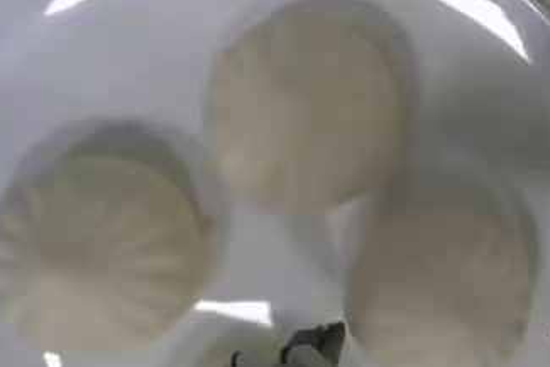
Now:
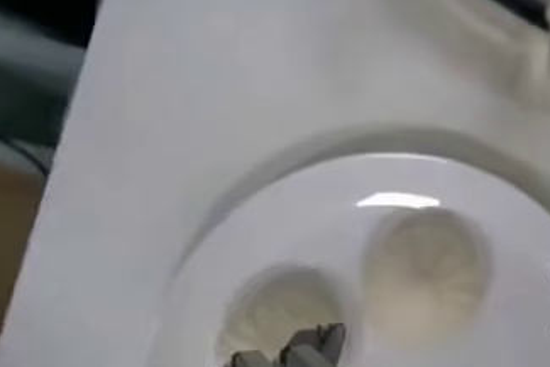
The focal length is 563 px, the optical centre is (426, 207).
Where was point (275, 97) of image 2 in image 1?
out of view
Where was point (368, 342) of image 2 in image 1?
[249, 219]
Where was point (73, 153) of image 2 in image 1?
out of view
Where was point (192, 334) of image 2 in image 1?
out of view
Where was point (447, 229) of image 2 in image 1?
[342, 26]
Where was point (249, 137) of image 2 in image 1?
out of view
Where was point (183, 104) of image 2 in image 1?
out of view
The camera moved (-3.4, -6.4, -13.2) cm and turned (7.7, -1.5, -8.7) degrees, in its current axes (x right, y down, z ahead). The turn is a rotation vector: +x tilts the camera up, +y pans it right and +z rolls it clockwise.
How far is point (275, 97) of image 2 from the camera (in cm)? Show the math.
Same point in image 1: out of view, so can't triangulate
Estimated depth ≈ 38.7 cm
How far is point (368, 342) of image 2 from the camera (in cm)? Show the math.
Same point in image 1: (249, 219)
Lens distortion: small
Without the rotation = (249, 219) rotated by (-7.7, 1.5, 8.7) degrees = (258, 269)
Disparity in x = 258 - 368 = -110 px
Pixels from centre = 258 - 426 = -168 px
Depth = (focal length × move right - pixels from centre × move ahead) / disparity = (563 × (-3.4) - (-168) × (-13.2)) / (-110) = (-1914.2 - 2217.6) / (-110) = -4131.8 / (-110) = 37.6 cm
